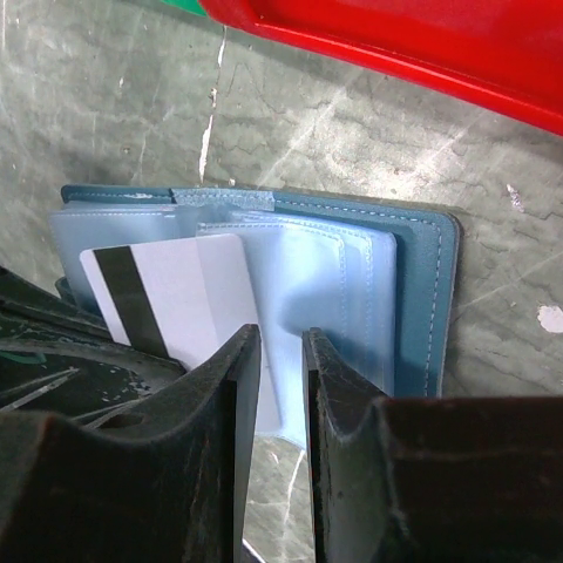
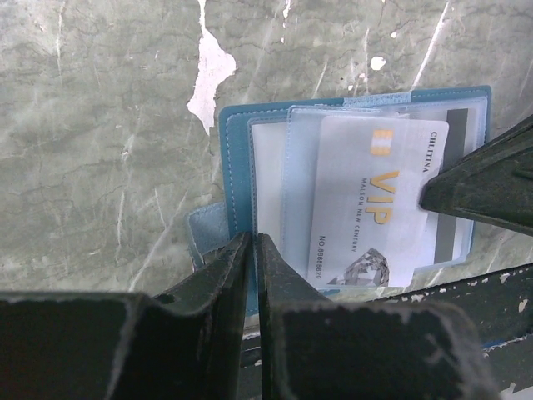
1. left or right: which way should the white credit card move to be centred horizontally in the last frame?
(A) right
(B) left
B
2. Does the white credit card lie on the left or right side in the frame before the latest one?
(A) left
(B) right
A
